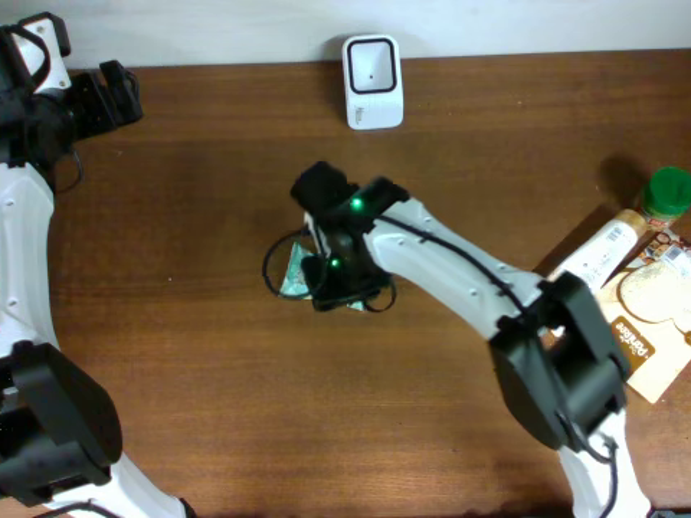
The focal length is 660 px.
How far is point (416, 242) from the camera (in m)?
0.591
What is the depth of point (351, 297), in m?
0.798
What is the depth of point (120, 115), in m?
0.732
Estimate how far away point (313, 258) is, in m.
0.807
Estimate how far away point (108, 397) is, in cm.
52.4
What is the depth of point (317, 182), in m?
0.714
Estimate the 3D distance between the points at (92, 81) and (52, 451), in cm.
40.0
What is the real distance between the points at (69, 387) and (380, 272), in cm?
43.7
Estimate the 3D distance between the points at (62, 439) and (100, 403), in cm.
4.2
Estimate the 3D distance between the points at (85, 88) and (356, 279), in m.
0.359
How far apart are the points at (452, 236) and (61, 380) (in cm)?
33.1
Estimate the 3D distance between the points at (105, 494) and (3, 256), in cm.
20.5
